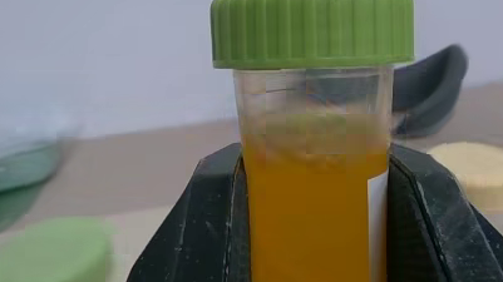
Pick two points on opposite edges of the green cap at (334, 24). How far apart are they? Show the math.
Physical size ≈ 3.0 cm
Edges: (212, 28), (413, 22)
Size in the image = sqrt((413 - 212)^2 + (28 - 22)^2) = 201 px
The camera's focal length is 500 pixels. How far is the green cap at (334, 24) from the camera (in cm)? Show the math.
Distance from the camera = focal length * physical size / size in the image = 500 * 3.0 / 201 = 7.5 cm
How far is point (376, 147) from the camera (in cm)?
7.7
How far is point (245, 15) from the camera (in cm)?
7.1
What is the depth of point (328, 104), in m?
0.072
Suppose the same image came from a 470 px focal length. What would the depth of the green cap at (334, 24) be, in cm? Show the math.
Distance from the camera = focal length * physical size / size in the image = 470 * 3.0 / 201 = 7.0 cm
